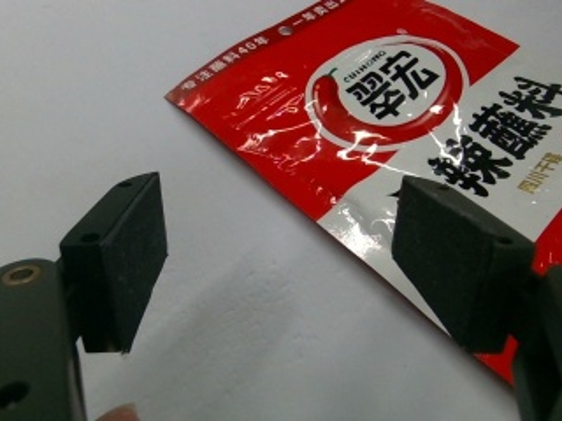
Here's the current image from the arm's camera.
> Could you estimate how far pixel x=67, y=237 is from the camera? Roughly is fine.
Pixel x=67, y=237 sits about 0.07m away.
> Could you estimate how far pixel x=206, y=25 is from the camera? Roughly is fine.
Pixel x=206, y=25 sits about 0.22m away.
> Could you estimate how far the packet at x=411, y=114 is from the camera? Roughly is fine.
The packet at x=411, y=114 sits about 0.18m away.
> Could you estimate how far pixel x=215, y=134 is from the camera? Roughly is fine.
Pixel x=215, y=134 sits about 0.17m away.
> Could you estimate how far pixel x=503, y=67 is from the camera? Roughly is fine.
Pixel x=503, y=67 sits about 0.20m away.
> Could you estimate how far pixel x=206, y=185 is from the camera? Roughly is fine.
Pixel x=206, y=185 sits about 0.16m away.
